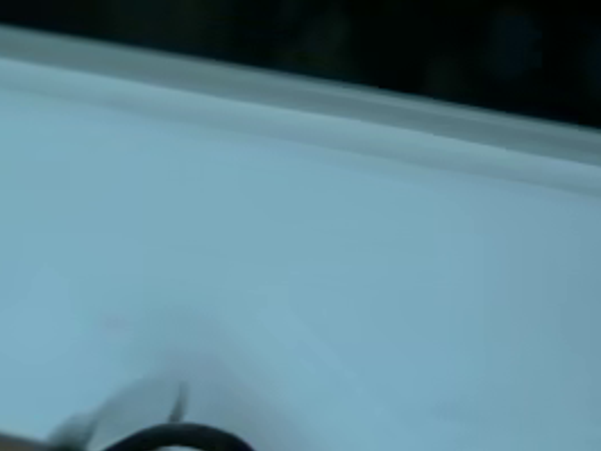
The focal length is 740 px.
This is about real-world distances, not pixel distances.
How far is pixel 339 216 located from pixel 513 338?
0.159 metres

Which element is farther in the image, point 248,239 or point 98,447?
point 98,447

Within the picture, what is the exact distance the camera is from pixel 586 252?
490 millimetres

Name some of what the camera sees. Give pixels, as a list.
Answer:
- black cable (198, 434)

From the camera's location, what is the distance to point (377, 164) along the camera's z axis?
0.485 meters

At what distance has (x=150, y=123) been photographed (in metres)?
0.498

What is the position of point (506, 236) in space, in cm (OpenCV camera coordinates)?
(13.8, 0.8, 49.4)

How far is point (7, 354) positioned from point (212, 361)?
0.185 metres

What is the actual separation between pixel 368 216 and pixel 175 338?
19.5 centimetres

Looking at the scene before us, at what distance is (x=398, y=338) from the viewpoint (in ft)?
1.810

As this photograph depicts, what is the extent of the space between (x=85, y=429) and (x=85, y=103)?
1.050 ft

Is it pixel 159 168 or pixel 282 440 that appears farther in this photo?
pixel 282 440

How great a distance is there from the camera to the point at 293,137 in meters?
0.486

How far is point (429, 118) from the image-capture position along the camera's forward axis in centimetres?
48.2

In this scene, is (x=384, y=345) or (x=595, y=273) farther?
(x=384, y=345)

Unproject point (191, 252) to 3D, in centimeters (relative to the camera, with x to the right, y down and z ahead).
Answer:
(-8.0, 2.1, 54.4)

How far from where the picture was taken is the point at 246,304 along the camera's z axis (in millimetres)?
559

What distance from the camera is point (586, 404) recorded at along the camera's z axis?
1.817 feet
